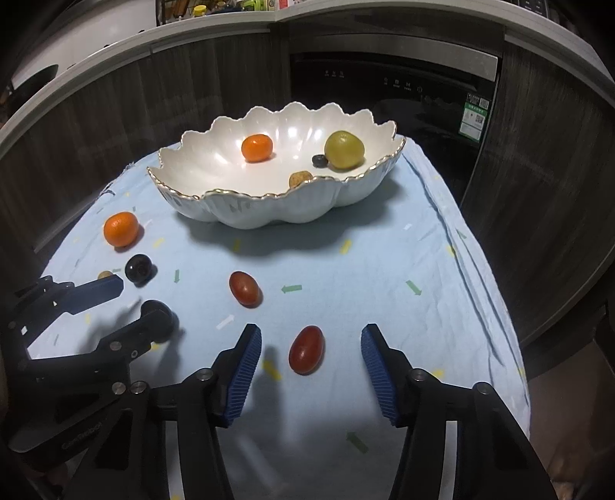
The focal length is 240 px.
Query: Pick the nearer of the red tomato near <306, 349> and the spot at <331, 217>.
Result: Looks like the red tomato near <306, 349>.
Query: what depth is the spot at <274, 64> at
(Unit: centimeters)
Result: About 53.6 centimeters from the camera.
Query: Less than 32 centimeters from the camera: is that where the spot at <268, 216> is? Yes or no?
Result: Yes.
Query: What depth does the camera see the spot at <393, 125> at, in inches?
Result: The spot at <393, 125> sits about 9.1 inches away.
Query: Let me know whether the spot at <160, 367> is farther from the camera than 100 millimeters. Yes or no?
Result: Yes.
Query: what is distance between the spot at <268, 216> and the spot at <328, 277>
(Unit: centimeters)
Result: approx 6.3 centimeters
